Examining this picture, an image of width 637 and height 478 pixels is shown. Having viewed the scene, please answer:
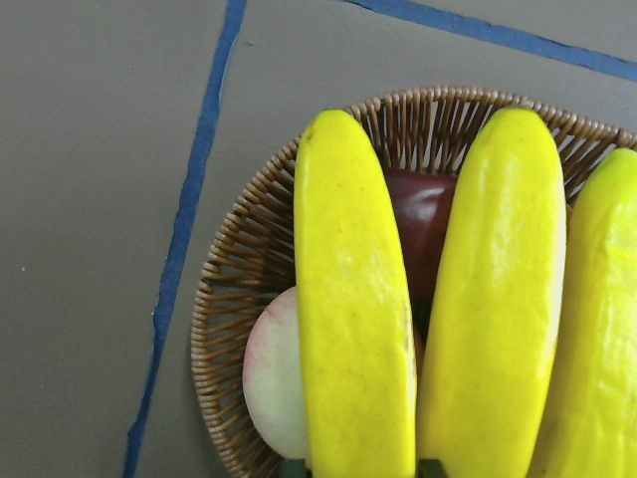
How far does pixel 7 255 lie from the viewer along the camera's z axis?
9.74 inches

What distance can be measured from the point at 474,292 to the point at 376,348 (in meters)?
0.039

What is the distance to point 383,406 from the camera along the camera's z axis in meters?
0.135

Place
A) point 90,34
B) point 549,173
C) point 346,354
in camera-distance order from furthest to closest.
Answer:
1. point 90,34
2. point 549,173
3. point 346,354

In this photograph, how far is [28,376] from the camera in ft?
0.823

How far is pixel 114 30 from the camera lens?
24.3 centimetres

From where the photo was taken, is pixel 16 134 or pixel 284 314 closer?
pixel 284 314

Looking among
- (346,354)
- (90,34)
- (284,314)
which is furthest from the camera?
(90,34)

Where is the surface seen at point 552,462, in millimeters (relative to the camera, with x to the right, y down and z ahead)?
(76, 73, 149)

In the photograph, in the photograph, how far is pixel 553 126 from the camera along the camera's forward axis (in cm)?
20.8

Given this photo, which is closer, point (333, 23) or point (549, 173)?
point (549, 173)

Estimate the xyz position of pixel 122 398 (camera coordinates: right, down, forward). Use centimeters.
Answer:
(-10.8, 8.9, 25.3)

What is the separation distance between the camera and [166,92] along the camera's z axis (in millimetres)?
245

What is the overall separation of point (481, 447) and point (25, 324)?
0.775 feet

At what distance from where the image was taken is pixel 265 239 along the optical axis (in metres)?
0.221

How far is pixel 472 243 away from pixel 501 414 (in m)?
0.055

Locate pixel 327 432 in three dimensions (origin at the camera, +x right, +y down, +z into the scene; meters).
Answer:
(0.002, 0.058, 0.136)

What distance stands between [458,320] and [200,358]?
11.8 cm

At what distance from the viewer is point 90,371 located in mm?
252

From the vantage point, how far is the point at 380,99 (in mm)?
204

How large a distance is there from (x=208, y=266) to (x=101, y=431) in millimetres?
128

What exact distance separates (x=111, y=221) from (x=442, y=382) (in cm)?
18.9

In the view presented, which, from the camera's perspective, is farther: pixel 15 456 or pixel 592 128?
pixel 15 456
